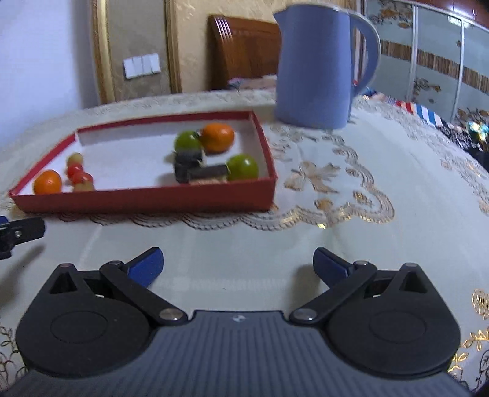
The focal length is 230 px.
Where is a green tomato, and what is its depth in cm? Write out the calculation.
Position in the image: (187, 140)
Edge pixels: (174, 141), (199, 139)
Span in pixels = √((199 - 174)² + (141 - 139)²) = 25 px
Actual span ≈ 3.0 cm
Depth = focal length · actual span / span in pixels = 230 · 3.0 / 25 = 27.6 cm
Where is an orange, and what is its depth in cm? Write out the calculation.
Position in the image: (216, 135)
Edge pixels: (200, 138), (234, 138)
Span in pixels = 234 - 200 = 34 px
Actual span ≈ 4.2 cm
Depth = focal length · actual span / span in pixels = 230 · 4.2 / 34 = 28.4 cm
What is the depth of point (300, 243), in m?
0.17
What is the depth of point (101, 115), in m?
0.51
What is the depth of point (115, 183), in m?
0.24
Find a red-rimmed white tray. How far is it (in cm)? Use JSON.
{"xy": [126, 154], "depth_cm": 29.9}
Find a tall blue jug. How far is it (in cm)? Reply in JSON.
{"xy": [316, 91], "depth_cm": 34.3}
